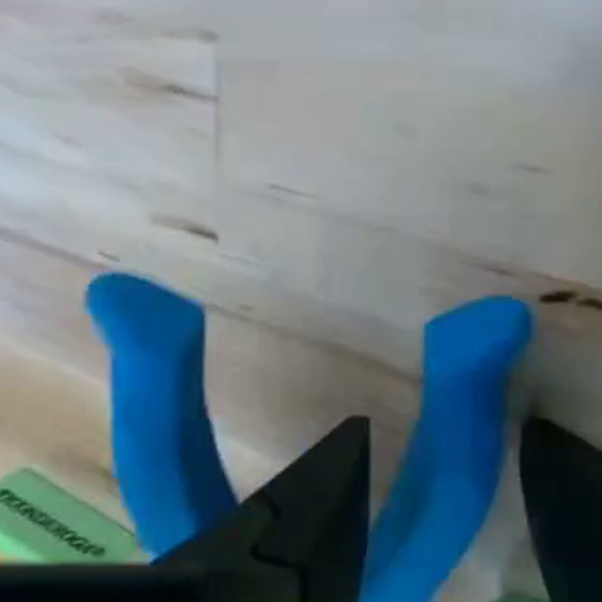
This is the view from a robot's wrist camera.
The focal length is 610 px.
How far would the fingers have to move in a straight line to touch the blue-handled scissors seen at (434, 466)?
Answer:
I'd put it at 12mm.
